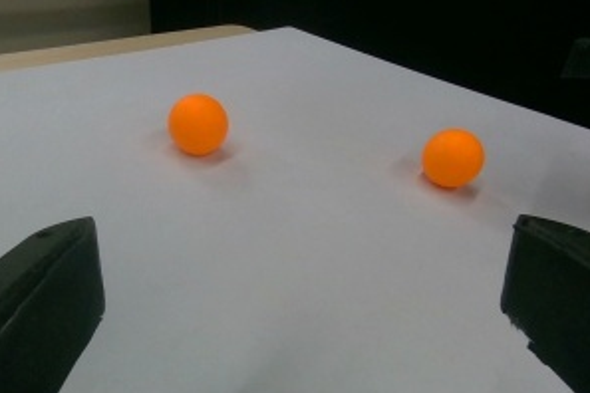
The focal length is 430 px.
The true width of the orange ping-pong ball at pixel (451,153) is 3.8 cm.
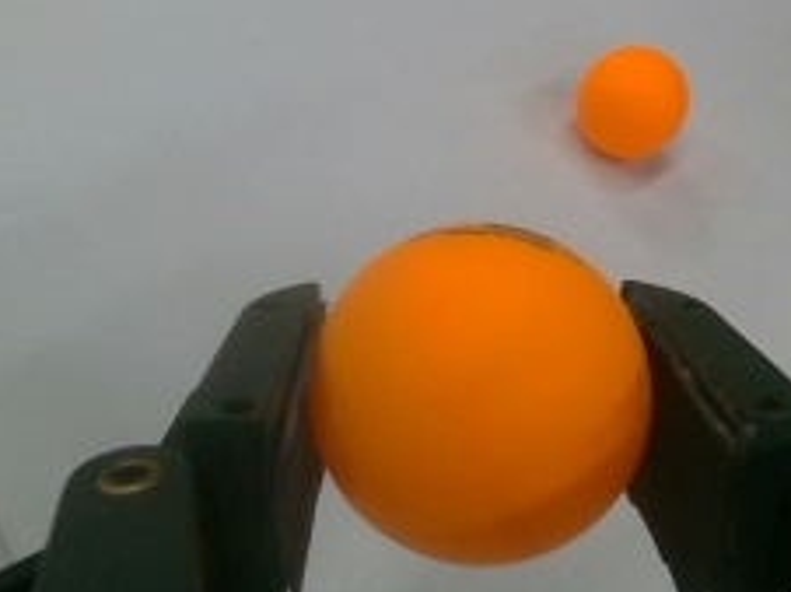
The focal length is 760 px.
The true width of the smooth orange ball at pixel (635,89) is 3.7 cm.
